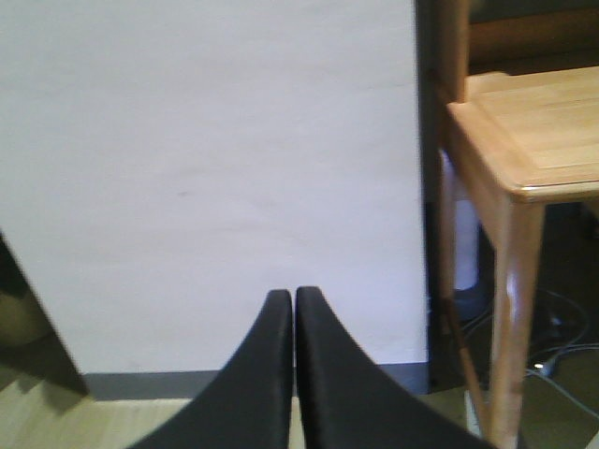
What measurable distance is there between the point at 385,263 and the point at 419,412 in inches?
35.98

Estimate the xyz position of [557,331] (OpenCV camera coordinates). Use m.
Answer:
(0.729, 0.345, 1.277)

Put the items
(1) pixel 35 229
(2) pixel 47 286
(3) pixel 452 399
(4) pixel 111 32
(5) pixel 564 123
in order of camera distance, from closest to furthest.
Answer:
(5) pixel 564 123, (4) pixel 111 32, (1) pixel 35 229, (2) pixel 47 286, (3) pixel 452 399

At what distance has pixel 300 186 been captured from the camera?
88.0cm

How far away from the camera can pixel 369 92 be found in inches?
30.67

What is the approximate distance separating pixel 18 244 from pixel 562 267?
1.526m

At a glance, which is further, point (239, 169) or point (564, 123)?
point (239, 169)

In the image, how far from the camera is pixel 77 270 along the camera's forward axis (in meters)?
1.024

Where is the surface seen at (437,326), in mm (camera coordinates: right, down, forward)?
(399, 329, 1256)

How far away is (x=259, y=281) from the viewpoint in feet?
3.290

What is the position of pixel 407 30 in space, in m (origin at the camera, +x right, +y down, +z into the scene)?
(0.184, -0.270, 0.725)

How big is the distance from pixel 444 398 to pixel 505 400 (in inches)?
17.73

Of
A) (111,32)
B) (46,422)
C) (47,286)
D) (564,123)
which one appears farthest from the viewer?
(46,422)

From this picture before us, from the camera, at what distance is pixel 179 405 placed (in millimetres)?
1271

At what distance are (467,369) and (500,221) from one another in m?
0.590

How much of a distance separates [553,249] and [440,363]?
658mm

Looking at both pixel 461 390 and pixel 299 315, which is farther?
pixel 461 390

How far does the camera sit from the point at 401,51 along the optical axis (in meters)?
0.742

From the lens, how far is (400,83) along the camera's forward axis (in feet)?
2.518

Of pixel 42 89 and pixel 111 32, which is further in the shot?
pixel 42 89

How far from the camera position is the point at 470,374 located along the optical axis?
41.32 inches

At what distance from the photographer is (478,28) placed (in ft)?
3.036

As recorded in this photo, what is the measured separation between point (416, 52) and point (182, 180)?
47.5 cm
